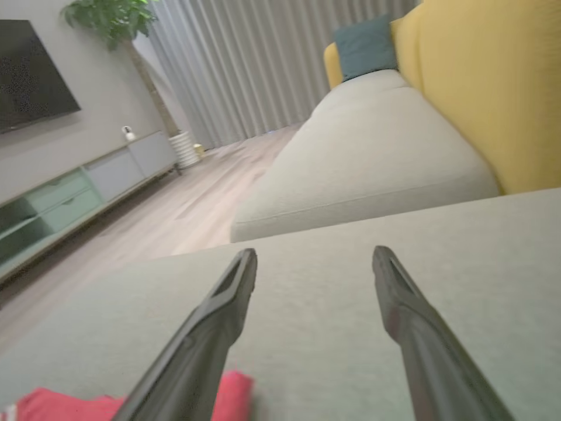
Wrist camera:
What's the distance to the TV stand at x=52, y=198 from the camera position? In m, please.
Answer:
2.06 m.
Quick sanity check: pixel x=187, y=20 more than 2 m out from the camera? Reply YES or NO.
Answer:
YES.
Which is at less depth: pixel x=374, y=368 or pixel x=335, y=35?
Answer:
Pixel x=374, y=368.
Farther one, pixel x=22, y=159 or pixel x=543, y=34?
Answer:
Pixel x=22, y=159.
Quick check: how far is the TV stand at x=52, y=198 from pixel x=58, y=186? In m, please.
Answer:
0.10 m.
